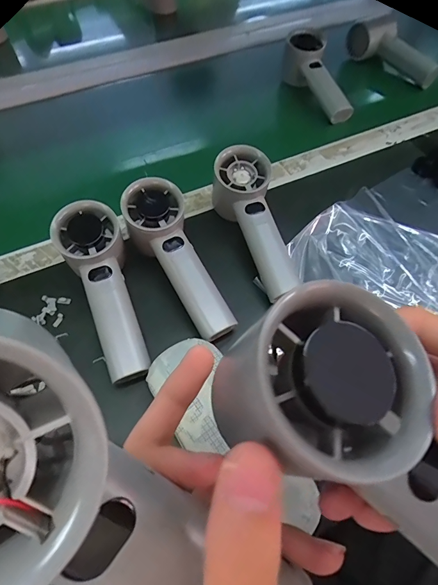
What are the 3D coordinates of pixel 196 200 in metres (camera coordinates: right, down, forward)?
(-0.026, -0.106, 0.412)

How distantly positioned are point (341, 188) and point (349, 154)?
0.176ft

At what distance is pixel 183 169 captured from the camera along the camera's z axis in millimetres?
1155

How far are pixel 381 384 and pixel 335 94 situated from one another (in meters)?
0.489

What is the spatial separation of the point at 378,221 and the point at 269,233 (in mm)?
128

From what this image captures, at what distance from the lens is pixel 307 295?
0.379ft

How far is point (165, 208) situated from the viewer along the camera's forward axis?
32.4cm

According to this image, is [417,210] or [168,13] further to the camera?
[168,13]

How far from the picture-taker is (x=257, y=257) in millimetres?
340

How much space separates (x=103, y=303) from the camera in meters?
0.301

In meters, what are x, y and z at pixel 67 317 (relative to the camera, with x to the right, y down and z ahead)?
(-0.140, 0.023, 0.329)

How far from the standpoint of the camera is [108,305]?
301 millimetres

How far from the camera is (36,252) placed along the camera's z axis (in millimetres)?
370

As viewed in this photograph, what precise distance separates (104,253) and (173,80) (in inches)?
42.95

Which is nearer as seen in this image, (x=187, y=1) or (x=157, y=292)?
(x=157, y=292)

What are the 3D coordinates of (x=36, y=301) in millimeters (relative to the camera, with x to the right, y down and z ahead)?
(-171, 9, 334)

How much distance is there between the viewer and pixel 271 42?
1.926ft

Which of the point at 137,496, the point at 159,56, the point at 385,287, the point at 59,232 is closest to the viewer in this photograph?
the point at 137,496

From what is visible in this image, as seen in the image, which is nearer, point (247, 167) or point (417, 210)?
point (247, 167)

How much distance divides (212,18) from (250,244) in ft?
3.689

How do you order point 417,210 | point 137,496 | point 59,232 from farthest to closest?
1. point 417,210
2. point 59,232
3. point 137,496

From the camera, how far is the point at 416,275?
356 millimetres

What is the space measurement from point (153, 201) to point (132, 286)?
0.091 m
